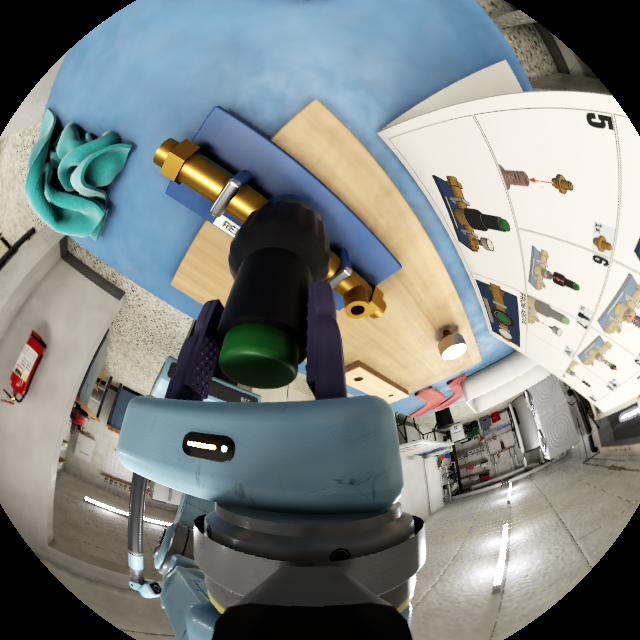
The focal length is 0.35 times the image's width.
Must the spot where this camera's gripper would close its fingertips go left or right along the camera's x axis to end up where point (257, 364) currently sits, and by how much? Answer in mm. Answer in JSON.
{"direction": "left", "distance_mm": 20}

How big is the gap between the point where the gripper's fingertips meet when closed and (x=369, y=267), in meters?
0.140

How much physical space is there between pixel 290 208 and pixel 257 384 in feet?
0.366

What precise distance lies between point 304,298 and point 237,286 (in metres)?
0.034

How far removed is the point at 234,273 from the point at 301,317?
0.068m

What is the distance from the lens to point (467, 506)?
263.7 cm

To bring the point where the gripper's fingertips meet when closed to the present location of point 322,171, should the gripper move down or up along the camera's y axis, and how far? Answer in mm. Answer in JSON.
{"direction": "up", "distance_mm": 118}

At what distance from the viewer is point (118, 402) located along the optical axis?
2.598 m

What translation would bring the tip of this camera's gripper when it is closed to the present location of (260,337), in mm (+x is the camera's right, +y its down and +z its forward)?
(-18, 21, -33)

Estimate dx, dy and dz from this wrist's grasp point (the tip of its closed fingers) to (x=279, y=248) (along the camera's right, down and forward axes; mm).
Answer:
(-18, -26, 1)

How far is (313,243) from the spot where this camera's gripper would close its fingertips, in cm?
3.4

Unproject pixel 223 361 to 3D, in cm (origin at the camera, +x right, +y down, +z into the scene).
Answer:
(-4.0, 1.7, 8.5)

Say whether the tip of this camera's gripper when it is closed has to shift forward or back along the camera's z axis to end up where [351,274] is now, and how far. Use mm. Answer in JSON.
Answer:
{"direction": "forward", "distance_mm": 89}

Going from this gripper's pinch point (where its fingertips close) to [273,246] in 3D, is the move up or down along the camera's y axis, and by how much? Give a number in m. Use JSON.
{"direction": "up", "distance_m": 0.028}

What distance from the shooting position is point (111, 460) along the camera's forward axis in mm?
2208

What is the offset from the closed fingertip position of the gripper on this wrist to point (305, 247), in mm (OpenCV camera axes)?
(-3, -29, 8)

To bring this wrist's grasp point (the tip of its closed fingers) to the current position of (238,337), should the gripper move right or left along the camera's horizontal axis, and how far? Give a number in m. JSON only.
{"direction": "left", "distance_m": 0.027}

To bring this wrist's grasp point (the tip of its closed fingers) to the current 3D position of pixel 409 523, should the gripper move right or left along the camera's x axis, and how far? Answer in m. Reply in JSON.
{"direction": "right", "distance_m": 0.028}

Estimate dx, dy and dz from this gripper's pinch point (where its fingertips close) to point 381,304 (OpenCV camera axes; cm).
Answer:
(7.2, -0.3, 11.8)

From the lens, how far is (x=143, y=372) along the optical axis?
92.71 inches
